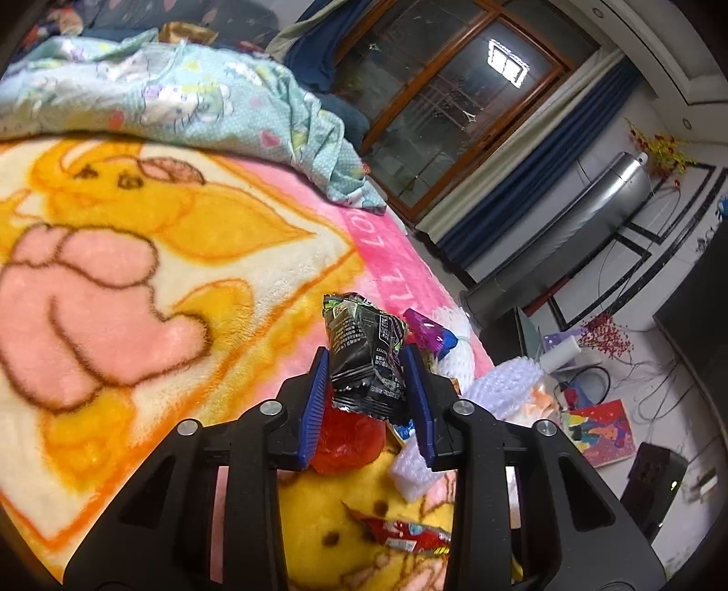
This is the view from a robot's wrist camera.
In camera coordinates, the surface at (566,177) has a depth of 162.1 cm.
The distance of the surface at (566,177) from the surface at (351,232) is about 216.6 cm.
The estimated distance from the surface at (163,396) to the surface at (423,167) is 251.8 cm.
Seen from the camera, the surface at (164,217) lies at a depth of 18.6 cm.
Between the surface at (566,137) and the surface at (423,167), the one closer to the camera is the surface at (566,137).
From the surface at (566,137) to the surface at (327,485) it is 227.6 cm.
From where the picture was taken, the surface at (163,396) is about 10.7 cm away.
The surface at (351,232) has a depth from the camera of 37.1 cm.
